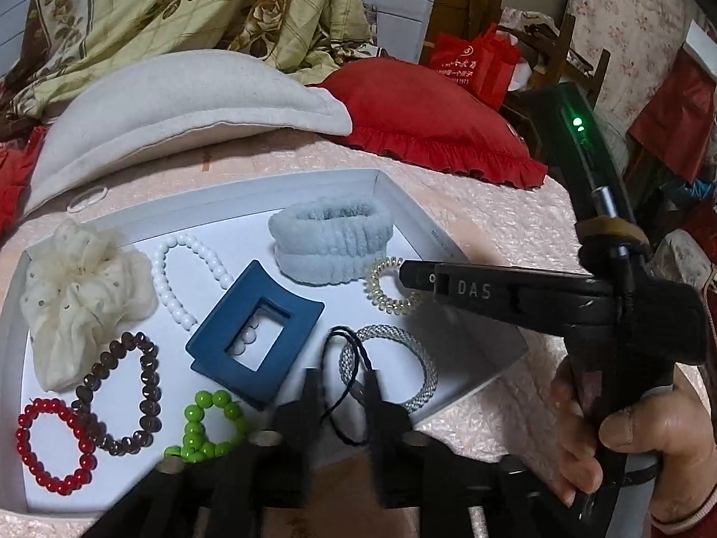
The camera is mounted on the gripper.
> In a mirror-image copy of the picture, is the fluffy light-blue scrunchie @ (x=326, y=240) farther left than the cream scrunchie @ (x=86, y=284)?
yes
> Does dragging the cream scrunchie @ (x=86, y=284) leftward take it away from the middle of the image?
yes
